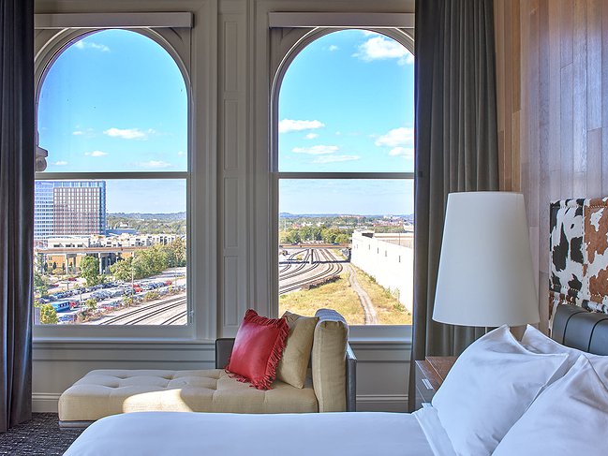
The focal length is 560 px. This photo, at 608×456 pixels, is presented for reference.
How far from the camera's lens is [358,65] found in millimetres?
3926

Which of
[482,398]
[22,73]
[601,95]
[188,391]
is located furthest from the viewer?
[22,73]

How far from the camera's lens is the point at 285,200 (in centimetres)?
394

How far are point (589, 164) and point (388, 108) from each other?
195 centimetres

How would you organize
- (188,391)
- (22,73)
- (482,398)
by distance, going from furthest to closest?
1. (22,73)
2. (188,391)
3. (482,398)

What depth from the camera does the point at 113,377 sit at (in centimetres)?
318

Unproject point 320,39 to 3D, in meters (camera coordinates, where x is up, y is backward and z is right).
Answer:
(1.31, -3.92, 0.12)

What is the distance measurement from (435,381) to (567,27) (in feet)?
5.21

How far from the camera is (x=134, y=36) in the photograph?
12.9 feet

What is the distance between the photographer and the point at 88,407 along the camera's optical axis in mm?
2842

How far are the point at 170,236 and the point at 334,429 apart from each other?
2381 mm

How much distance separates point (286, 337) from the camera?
10.2ft

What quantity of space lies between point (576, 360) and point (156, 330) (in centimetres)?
298

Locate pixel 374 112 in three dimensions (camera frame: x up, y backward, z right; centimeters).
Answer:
(80, -393, 49)

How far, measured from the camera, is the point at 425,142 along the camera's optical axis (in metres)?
3.63

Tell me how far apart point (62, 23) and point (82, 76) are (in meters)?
0.36

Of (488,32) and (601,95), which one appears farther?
(488,32)

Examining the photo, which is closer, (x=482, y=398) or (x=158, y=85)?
(x=482, y=398)

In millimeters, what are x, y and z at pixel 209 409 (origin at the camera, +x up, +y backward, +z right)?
(-911, -2833, -474)

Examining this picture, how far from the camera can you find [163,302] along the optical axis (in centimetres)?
396

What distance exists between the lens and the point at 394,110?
3.93m

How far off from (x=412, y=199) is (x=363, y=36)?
1.19m
